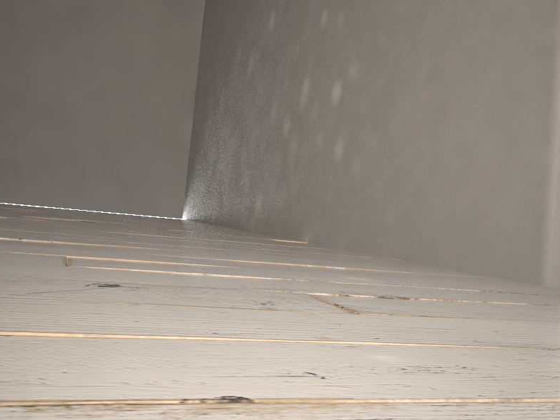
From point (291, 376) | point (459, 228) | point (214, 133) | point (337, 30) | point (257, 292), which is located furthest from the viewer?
point (214, 133)

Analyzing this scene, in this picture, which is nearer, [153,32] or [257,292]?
[257,292]

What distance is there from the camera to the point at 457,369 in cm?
47

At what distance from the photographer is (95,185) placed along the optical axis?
5.33 meters

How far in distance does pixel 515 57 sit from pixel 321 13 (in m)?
1.44

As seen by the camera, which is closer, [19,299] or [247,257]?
[19,299]

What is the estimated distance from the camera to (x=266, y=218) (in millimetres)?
3308

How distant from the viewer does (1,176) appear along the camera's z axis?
16.7 feet

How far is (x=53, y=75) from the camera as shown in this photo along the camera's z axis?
5.19 metres

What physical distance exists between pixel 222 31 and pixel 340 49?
7.86 feet

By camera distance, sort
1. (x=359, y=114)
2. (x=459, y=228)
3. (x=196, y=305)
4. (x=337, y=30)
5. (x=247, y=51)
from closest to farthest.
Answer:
1. (x=196, y=305)
2. (x=459, y=228)
3. (x=359, y=114)
4. (x=337, y=30)
5. (x=247, y=51)

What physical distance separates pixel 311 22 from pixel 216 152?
1.78m

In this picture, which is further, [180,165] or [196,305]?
[180,165]

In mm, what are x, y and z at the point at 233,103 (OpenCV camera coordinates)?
(-314, -722, 4204)

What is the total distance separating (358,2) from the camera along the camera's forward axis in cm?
246

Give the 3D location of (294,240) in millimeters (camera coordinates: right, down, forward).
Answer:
(62, 132, 2713)

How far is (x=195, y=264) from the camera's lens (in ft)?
3.71

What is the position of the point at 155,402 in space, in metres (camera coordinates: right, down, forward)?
(-0.06, 0.10, 0.32)

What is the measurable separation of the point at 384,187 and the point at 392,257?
0.25m

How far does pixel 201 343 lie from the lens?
475 mm

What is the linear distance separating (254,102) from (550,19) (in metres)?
2.43

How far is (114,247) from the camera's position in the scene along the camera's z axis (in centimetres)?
137
